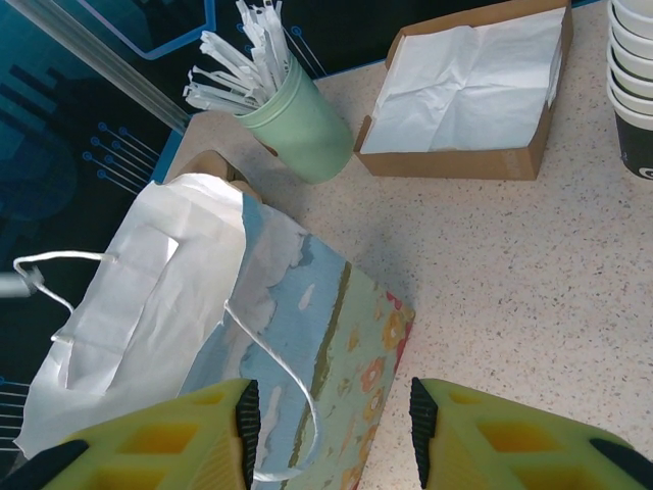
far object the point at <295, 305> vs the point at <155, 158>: the point at <155, 158>
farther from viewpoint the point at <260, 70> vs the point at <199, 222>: the point at <260, 70>
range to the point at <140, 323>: 0.324 m
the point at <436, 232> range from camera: 0.458 m
